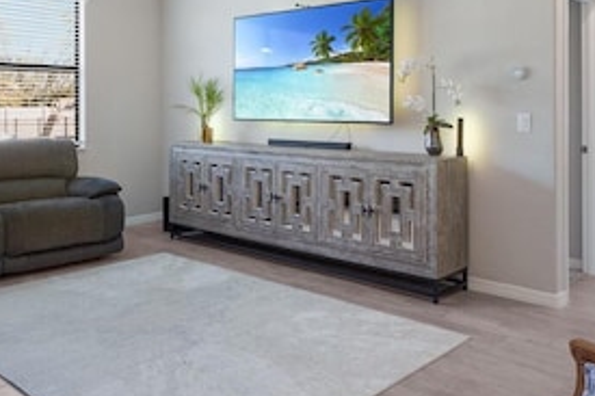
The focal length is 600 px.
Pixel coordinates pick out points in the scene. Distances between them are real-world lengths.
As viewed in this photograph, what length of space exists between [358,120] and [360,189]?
0.70m

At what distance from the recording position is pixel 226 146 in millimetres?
5358

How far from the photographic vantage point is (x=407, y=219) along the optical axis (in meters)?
4.15

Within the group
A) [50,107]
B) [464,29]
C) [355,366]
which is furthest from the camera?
[50,107]

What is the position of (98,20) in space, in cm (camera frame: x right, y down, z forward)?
(-205, -183, 580)

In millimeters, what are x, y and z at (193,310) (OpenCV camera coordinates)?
(-661, 678, 3796)

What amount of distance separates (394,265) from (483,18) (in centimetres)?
182

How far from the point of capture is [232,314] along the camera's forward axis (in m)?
3.75

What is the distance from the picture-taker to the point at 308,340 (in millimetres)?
3394

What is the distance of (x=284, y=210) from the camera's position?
4.83 m

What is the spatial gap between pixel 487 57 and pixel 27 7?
13.6 feet

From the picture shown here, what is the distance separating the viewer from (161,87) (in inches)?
256

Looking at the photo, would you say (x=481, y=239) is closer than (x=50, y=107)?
Yes

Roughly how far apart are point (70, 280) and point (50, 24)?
266 centimetres

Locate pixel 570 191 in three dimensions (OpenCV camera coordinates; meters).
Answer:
(2.13, -0.09, 4.90)

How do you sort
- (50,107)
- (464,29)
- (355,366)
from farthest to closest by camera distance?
(50,107) → (464,29) → (355,366)

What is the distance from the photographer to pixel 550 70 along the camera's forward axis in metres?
3.89

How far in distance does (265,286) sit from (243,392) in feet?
5.11

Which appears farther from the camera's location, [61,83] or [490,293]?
[61,83]

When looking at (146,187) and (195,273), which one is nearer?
(195,273)

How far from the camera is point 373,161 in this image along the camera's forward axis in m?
4.28

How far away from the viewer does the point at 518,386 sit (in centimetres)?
296

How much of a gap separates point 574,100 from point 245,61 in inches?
110
